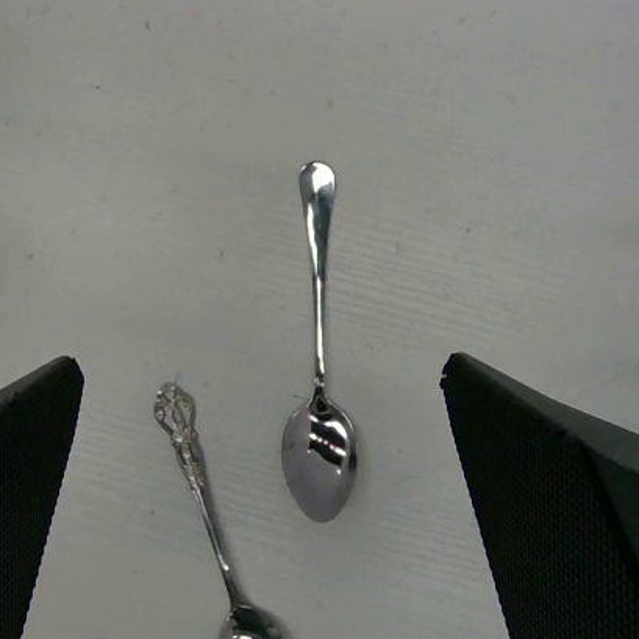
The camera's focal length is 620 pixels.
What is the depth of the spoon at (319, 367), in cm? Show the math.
Real size ≈ 17.1 cm
Edges: (319, 163), (319, 521)
Size in pixels = 521 - 163 = 358 px
Distance = focal length × real size / size in pixels = 620 × 17.1 / 358 = 29.6 cm
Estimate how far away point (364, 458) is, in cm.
29.5
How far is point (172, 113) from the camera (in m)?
0.319
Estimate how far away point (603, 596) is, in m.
0.079
